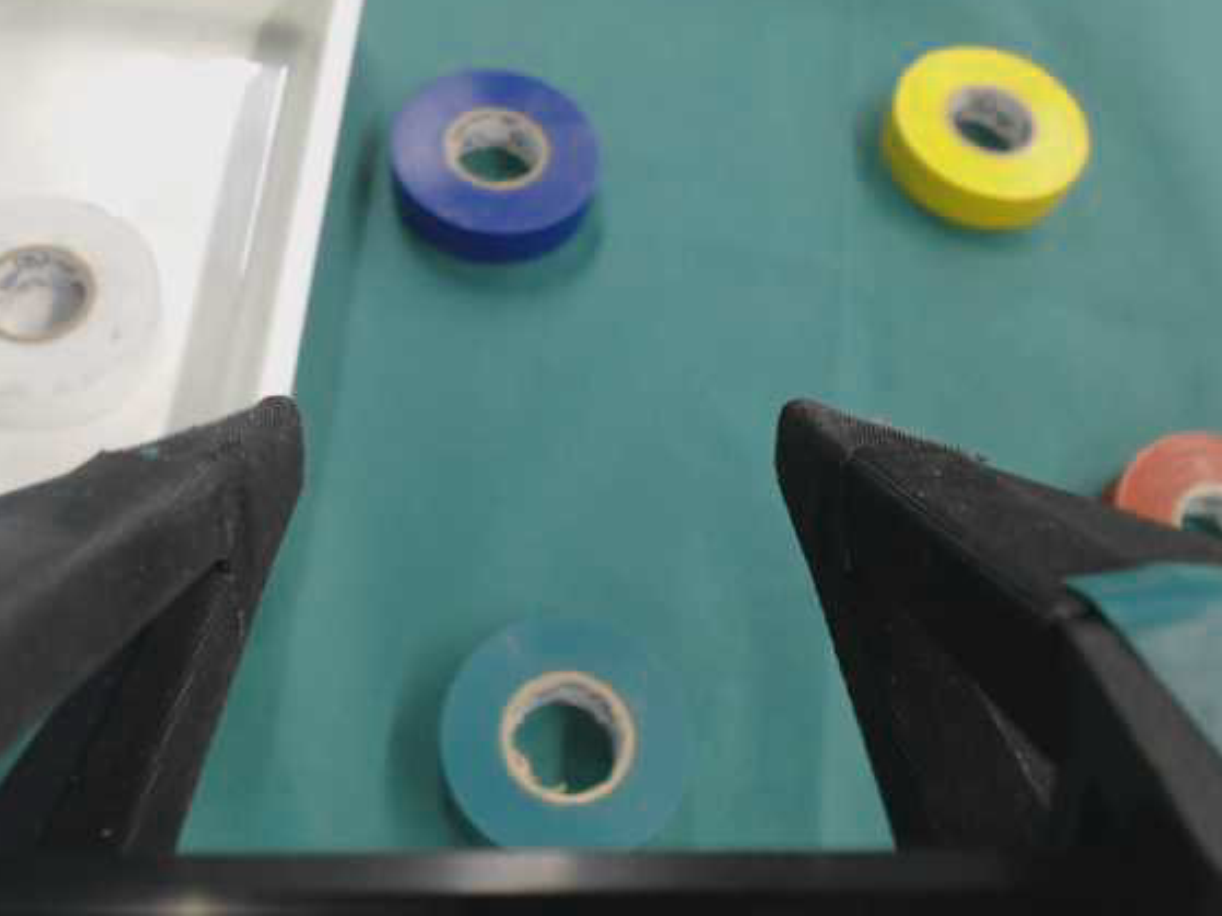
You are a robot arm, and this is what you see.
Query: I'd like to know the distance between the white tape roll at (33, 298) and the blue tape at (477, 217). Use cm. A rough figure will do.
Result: 15 cm
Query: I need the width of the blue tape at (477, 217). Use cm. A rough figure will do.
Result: 7 cm
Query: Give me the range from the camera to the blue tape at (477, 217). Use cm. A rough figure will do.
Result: 47 cm
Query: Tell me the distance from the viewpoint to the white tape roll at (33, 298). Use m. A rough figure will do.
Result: 0.45 m
